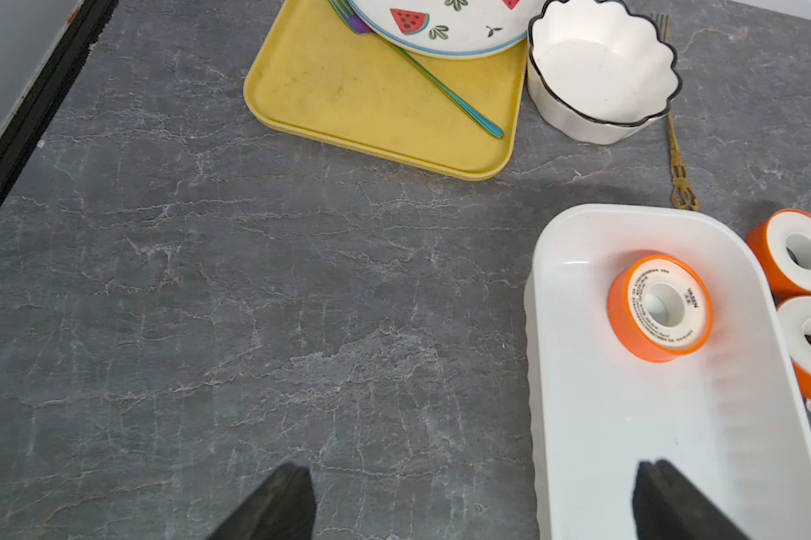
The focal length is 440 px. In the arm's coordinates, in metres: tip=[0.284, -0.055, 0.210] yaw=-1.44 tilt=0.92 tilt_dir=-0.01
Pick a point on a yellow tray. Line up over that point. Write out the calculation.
Yellow tray: pixel (334, 89)
Where the gripper would land: (414, 462)
Gap right in the image ≈ -0.082 m
Gap up in the image ≈ 0.269 m
Image right, in the arm's axes = (cos(yaw), sin(yaw)) = (cos(-1.44), sin(-1.44)) = (0.130, -0.991)
Image up, in the arm's axes = (-sin(yaw), cos(yaw)) = (0.991, 0.130)
Move = gap right × image right + gap up × image up = -0.082 × (0.130, -0.991) + 0.269 × (0.991, 0.130) = (0.256, 0.116) m
New position = tip + move = (0.284, -0.055) + (0.256, 0.116) = (0.540, 0.061) m
Length of the move = √(0.256² + 0.116²) = 0.281 m
Lined up before moving (within 0.02 m)? 0.281 ≥ 0.02, so no
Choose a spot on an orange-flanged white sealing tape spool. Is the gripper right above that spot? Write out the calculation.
Orange-flanged white sealing tape spool: pixel (657, 296)
Where the gripper would land: (414, 462)
Gap right in the image ≈ 0.177 m
Gap up in the image ≈ 0.105 m
Image right, in the arm's axes = (cos(yaw), sin(yaw)) = (cos(-1.44), sin(-1.44)) = (0.130, -0.991)
Image up, in the arm's axes = (-sin(yaw), cos(yaw)) = (0.991, 0.130)
Move = gap right × image right + gap up × image up = 0.177 × (0.130, -0.991) + 0.105 × (0.991, 0.130) = (0.127, -0.162) m
New position = tip + move = (0.284, -0.055) + (0.127, -0.162) = (0.411, -0.217) m
Length of the move = √(0.127² + (-0.162)²) = 0.206 m
Lined up (within 0.02 m)? 0.206 ≥ 0.02, so no
